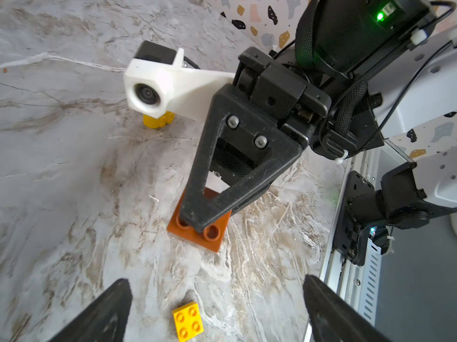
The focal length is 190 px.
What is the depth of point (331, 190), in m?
0.430
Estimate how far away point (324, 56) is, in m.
0.150
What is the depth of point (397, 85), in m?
0.168
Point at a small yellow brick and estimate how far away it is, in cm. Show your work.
Position in the image: (189, 324)
Edges: (175, 324), (200, 318)
Apparent size = √((200 − 175)² + (324 − 318)²) = 26 px
Real size ≈ 3.2 cm
Distance = focal length × real size ÷ apparent size = 190 × 3.2 ÷ 26 = 23.4 cm
